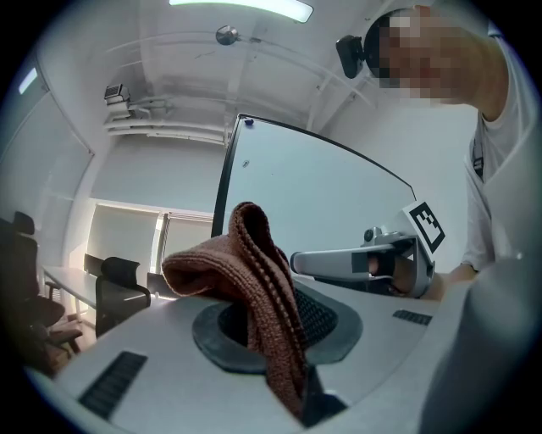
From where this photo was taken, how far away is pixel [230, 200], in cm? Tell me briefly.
Around 26 centimeters.
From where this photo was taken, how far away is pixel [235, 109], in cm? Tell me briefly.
Around 177 centimeters.
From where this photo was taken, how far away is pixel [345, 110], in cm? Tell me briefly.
Around 164 centimeters.
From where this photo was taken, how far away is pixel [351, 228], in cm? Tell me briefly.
Around 34 centimeters.
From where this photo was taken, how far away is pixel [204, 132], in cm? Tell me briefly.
Around 147 centimeters.
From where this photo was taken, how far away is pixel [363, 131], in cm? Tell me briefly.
Around 137 centimeters.
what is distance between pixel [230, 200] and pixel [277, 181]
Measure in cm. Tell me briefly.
That's roughly 12 centimeters.
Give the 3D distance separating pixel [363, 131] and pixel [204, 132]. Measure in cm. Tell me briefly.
Approximately 223 centimeters.
